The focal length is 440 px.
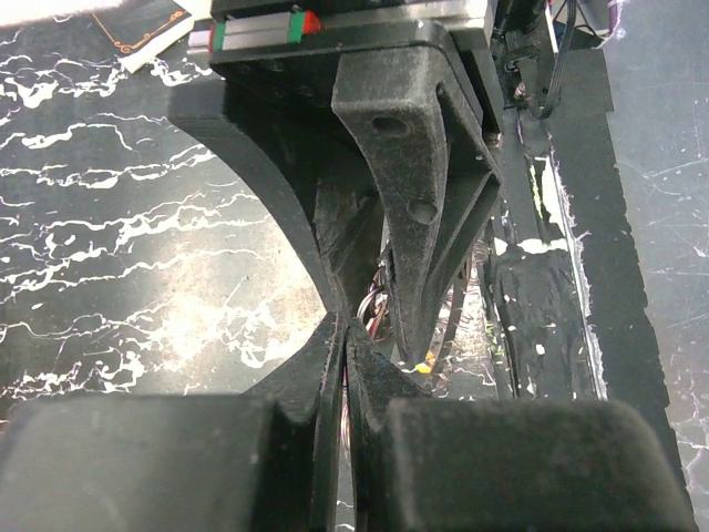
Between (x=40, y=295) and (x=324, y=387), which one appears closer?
(x=324, y=387)

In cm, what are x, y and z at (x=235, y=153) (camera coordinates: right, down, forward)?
(-3.1, -3.3, 12.3)

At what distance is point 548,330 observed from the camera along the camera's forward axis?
0.370 metres

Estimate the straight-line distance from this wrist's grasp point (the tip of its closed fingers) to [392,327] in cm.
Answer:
2.4

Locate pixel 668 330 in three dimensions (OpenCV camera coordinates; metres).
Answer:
(0.270, 0.052, 0.360)

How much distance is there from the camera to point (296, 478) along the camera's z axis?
0.177ft

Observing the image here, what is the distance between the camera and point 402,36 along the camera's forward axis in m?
0.086

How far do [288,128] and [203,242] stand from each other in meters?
0.300

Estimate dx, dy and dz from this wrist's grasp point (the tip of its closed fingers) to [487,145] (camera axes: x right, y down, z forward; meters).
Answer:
(0.053, -0.063, 0.008)

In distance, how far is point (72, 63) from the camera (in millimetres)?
445

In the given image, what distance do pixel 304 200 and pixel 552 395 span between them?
319 millimetres

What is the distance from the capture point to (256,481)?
0.110ft

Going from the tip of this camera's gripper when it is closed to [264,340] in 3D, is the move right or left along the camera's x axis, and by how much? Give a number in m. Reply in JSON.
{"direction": "left", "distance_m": 0.071}

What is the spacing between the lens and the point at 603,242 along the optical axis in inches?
14.72

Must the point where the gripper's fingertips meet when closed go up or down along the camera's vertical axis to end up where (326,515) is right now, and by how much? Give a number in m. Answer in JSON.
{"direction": "down", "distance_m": 0.023}

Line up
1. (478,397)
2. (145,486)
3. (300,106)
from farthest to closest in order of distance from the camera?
(478,397)
(300,106)
(145,486)

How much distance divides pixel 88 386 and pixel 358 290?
342 millimetres

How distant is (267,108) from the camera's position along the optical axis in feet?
0.395

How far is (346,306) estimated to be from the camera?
165mm

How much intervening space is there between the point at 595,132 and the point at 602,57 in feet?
0.247

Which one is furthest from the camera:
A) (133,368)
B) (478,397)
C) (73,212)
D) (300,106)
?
(73,212)

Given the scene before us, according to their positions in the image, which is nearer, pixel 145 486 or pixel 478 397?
pixel 145 486

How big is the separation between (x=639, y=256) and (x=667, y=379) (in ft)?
0.341

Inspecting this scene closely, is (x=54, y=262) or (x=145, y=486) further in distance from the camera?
(x=54, y=262)

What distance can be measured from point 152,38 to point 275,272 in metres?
0.270

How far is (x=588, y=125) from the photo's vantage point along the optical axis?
1.281 ft

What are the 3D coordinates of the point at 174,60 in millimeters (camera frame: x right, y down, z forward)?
(-174, -211, 436)
